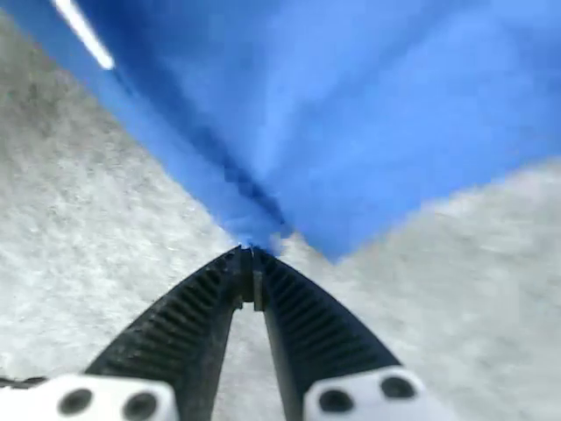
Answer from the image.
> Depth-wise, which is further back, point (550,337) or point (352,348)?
Point (550,337) is more distant.
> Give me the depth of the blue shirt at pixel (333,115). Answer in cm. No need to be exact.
13 cm from the camera.
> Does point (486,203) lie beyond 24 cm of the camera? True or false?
False
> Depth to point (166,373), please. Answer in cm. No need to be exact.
8 cm.
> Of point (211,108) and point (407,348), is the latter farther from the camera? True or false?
True
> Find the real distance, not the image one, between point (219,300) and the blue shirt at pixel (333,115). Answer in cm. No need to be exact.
roughly 7 cm
